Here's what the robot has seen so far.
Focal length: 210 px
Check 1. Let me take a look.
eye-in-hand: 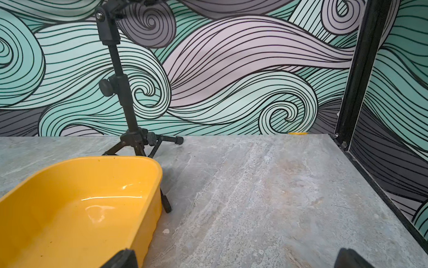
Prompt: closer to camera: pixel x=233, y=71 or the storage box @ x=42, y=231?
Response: the storage box @ x=42, y=231

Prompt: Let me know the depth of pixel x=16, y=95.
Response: 522mm

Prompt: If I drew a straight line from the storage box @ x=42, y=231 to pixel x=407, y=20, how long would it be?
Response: 581mm

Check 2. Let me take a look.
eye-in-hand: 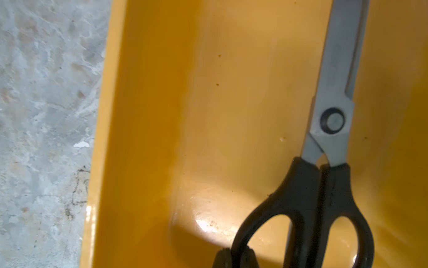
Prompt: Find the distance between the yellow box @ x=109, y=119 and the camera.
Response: 85mm

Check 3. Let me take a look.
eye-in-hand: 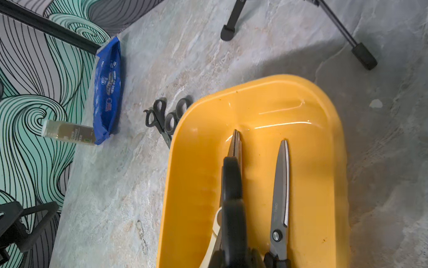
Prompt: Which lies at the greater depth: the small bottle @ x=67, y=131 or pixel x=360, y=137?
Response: the small bottle @ x=67, y=131

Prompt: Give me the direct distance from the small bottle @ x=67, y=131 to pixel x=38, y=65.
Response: 315mm

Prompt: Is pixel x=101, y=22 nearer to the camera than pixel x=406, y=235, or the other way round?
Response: pixel x=406, y=235

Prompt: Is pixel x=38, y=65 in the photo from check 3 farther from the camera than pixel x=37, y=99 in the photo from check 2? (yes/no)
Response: yes

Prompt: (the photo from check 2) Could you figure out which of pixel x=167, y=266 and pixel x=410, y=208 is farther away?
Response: pixel x=167, y=266

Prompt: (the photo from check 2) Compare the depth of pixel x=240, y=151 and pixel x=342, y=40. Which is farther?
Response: pixel x=240, y=151

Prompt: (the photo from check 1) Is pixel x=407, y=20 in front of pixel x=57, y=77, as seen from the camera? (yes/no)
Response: yes

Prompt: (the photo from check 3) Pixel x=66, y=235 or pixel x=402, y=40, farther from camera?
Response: pixel x=66, y=235

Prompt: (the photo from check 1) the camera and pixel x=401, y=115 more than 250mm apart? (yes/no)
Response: yes

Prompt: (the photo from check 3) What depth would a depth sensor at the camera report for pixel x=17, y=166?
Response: 644mm

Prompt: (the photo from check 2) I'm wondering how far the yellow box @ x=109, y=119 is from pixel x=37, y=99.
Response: 113mm

